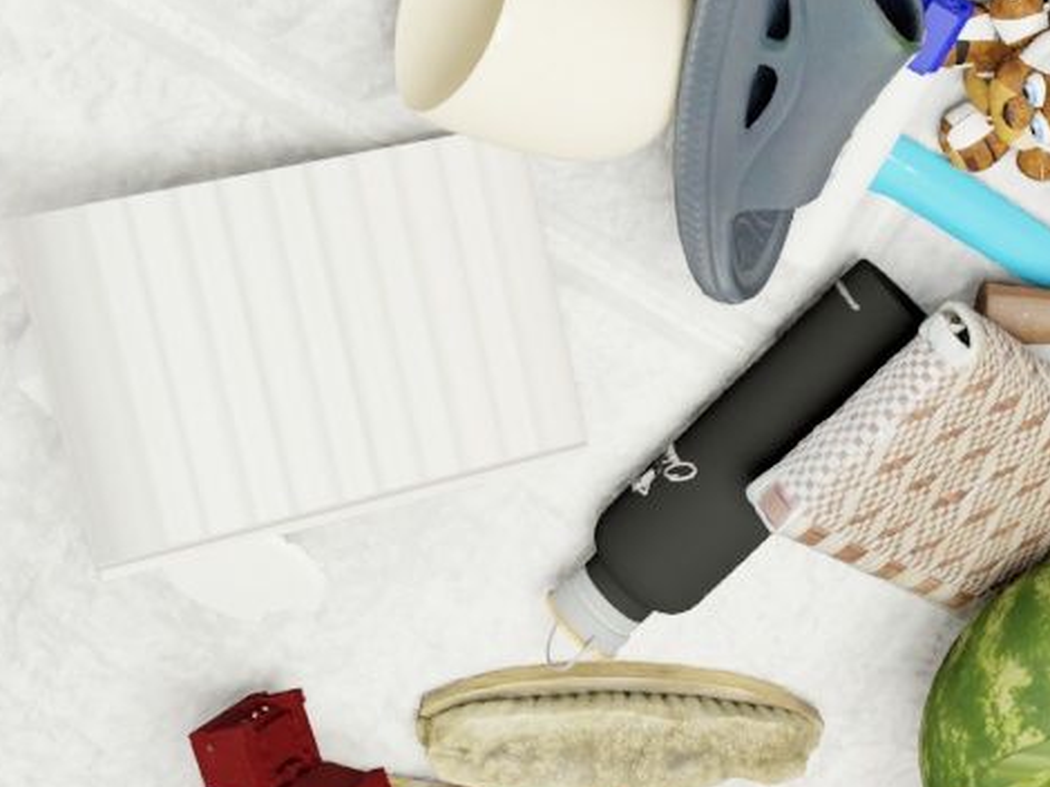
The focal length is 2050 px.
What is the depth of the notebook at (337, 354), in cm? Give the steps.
Opposite edges: (47, 391), (554, 273)
True size across the view ~ 21.1 cm
Size in the image = sqrt((554 - 47)**2 + (391 - 273)**2) = 521 px
Distance from the camera = focal length * true size / size in the image = 2050 * 21.1 / 521 = 83.0 cm
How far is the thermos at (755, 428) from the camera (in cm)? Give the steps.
Opposite edges: (565, 638), (908, 295)
True size across the view ~ 21.6 cm
Size in the image = sqrt((908 - 565)**2 + (638 - 295)**2) = 485 px
Distance from the camera = focal length * true size / size in the image = 2050 * 21.6 / 485 = 91.3 cm
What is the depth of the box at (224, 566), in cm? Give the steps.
Opposite edges: (18, 357), (315, 607)
True size across the view ~ 16.3 cm
Size in the image = sqrt((315 - 18)**2 + (607 - 357)**2) = 388 px
Distance from the camera = focal length * true size / size in the image = 2050 * 16.3 / 388 = 86.1 cm
